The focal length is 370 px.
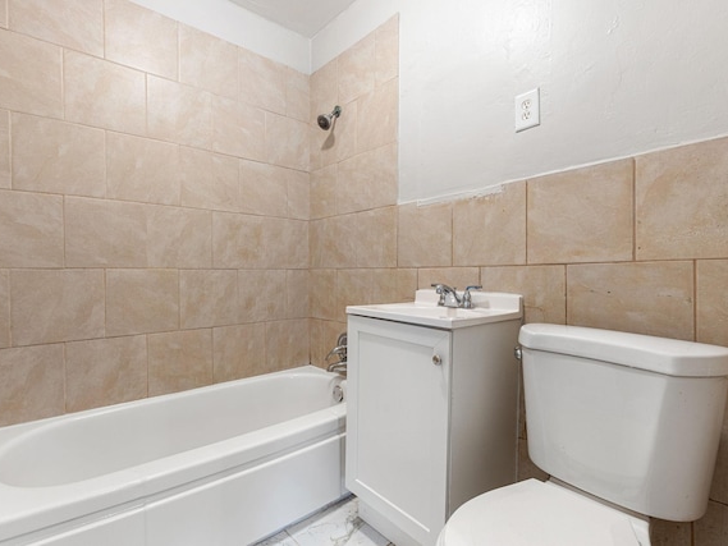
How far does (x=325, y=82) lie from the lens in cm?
212

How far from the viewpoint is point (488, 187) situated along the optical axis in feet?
4.61

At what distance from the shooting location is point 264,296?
6.75 feet

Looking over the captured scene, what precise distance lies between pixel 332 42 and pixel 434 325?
1801 millimetres

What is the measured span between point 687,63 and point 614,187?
1.09 ft

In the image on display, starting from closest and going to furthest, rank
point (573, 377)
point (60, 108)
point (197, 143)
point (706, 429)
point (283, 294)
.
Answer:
point (706, 429), point (573, 377), point (60, 108), point (197, 143), point (283, 294)

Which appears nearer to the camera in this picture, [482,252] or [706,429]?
[706,429]

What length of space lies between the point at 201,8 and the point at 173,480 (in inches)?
81.2

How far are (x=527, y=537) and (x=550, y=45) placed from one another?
1.39 metres

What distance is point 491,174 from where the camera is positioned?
4.58ft

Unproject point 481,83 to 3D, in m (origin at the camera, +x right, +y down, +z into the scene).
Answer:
(0.44, -0.72, 1.41)

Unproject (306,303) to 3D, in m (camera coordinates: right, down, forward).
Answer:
(-0.36, 0.19, 2.26)

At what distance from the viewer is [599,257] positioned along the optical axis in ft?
3.73

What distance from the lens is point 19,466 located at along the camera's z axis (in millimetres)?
1247

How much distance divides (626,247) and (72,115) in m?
2.05

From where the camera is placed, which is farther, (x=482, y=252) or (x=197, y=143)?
(x=197, y=143)

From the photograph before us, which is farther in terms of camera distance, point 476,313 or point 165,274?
point 165,274

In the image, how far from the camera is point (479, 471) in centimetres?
115

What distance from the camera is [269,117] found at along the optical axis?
205 cm

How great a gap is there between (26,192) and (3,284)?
1.18 ft

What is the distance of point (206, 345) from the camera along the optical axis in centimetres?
184

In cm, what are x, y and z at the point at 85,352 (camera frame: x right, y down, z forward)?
(-118, 33, 150)

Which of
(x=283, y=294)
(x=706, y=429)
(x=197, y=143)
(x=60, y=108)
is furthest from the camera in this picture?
(x=283, y=294)
